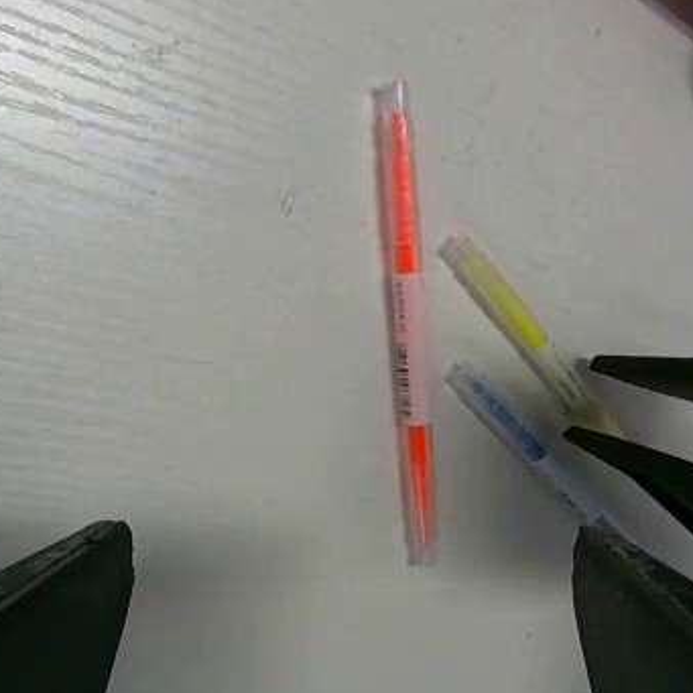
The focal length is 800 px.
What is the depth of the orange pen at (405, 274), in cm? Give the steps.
Physical span ≈ 15.4 cm
Endpoints: (392, 84), (426, 563)
Apparent span = sqrt((426 - 392)^2 + (563 - 84)^2) = 480 px
Distance = focal length * physical span / apparent span = 800 * 15.4 / 480 = 25.7 cm
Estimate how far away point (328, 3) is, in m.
0.213
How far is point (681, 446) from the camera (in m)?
0.364
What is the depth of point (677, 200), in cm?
32.2
